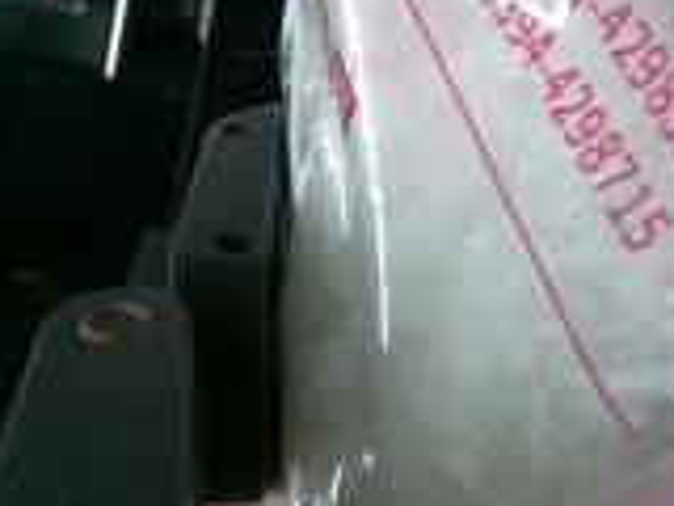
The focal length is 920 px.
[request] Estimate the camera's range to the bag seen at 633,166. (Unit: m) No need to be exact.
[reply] ~0.07 m
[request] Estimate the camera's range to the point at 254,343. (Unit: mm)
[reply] ~91 mm
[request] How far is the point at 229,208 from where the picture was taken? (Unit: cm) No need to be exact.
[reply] ~10 cm
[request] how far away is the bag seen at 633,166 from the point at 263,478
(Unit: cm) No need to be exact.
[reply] ~5 cm
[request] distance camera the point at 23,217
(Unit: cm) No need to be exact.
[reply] ~191 cm
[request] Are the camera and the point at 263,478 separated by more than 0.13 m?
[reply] no
